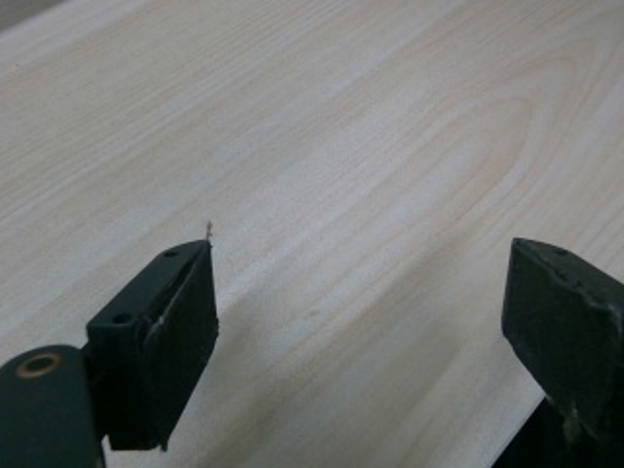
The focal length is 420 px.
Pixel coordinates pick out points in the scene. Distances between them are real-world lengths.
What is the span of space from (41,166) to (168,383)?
0.100 meters

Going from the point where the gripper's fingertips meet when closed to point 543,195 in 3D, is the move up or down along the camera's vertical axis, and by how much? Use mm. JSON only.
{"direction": "up", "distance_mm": 20}

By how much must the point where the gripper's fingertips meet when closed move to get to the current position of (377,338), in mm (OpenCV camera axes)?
(4, 22, 4)

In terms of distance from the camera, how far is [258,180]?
0.445 feet

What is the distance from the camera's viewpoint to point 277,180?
0.136 m

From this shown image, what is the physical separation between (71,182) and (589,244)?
0.164m

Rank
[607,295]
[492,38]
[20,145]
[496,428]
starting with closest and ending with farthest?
[607,295] → [496,428] → [20,145] → [492,38]

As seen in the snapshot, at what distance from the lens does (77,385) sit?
57mm

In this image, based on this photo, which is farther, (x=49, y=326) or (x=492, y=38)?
(x=492, y=38)

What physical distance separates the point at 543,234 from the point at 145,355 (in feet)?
0.393

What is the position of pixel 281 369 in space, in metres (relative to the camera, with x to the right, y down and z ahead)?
(-0.008, 0.036, 0.114)

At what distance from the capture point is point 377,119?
0.146m

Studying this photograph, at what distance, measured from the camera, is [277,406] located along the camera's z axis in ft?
0.361

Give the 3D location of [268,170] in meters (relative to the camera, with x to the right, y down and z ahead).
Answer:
(-0.014, -0.020, 0.137)

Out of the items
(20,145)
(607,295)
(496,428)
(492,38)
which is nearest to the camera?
(607,295)

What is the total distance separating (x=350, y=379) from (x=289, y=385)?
0.053 ft

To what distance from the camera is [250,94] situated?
149 mm

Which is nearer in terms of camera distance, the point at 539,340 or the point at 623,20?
the point at 539,340

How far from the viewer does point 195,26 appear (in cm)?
16.0

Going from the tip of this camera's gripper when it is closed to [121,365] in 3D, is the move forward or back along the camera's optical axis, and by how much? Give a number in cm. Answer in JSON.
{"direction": "back", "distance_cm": 5.0}

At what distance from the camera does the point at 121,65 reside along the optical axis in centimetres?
15.2

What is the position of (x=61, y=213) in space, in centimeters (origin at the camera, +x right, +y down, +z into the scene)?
(-7.5, -0.6, 13.0)

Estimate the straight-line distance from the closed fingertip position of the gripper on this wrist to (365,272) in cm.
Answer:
1.2

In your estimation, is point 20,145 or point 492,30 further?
point 492,30

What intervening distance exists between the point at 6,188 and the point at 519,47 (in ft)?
0.610

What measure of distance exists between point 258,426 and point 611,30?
197mm

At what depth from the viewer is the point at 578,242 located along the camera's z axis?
130 millimetres
